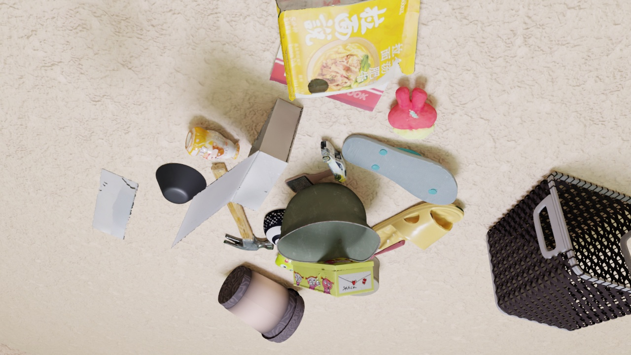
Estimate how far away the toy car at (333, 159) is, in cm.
96.8
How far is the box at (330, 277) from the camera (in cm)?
117.1
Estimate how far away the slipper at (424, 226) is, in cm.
111.4
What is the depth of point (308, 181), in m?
1.038
